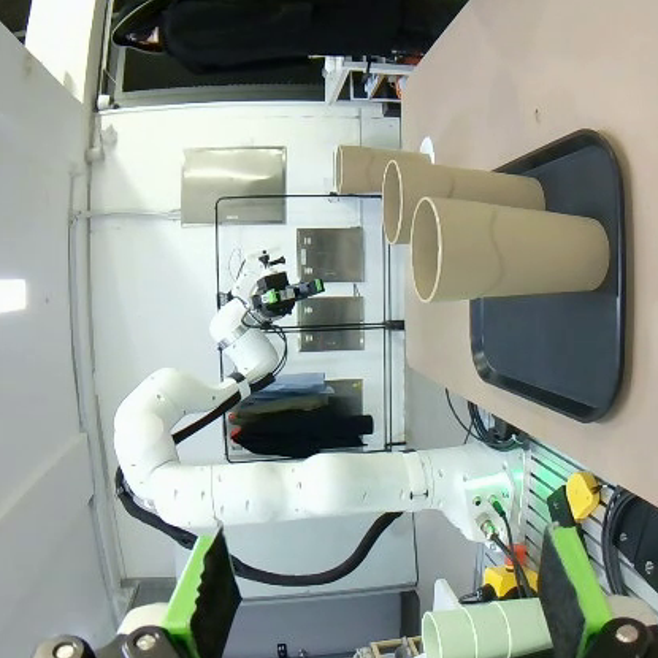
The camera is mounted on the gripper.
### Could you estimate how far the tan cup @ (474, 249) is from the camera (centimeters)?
about 42.4 cm

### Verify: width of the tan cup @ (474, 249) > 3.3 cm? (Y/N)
Y

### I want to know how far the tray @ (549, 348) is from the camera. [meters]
about 0.577 m

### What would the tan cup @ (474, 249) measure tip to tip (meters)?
about 0.170 m

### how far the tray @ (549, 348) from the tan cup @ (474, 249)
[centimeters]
about 19.5 cm

